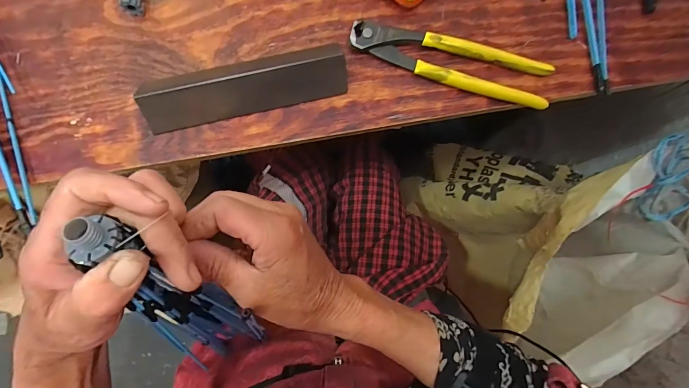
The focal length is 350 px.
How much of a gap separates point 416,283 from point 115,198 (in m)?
0.415

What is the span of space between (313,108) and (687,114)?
0.767 metres

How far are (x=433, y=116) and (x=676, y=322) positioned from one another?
394 millimetres

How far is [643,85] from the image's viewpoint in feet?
1.234

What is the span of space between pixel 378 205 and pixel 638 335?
1.185 feet

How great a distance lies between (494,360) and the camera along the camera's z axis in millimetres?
278

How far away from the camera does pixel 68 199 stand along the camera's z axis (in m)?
0.174

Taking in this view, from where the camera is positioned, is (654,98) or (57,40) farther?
(654,98)

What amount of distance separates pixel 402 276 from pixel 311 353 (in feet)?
0.553

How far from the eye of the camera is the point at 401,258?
1.718 feet

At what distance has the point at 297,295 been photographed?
0.760 feet

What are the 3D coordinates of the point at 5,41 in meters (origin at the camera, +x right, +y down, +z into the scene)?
(-0.335, -0.150, 0.349)

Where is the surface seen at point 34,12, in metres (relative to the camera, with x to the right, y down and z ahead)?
(-0.313, -0.184, 0.357)

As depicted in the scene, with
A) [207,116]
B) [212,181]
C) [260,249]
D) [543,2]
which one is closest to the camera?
[260,249]

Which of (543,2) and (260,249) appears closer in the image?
(260,249)

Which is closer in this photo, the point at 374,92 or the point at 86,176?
the point at 86,176

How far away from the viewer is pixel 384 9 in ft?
1.218

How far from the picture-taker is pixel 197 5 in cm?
36.0

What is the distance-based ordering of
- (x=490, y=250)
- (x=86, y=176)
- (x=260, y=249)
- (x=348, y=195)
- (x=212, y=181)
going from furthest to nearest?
(x=212, y=181) > (x=490, y=250) > (x=348, y=195) > (x=260, y=249) > (x=86, y=176)

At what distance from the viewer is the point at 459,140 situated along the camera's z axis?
1.030 meters

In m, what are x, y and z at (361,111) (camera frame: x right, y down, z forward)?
(0.017, -0.082, 0.350)

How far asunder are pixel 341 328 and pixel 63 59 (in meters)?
0.371

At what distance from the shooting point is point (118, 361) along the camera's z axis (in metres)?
0.993
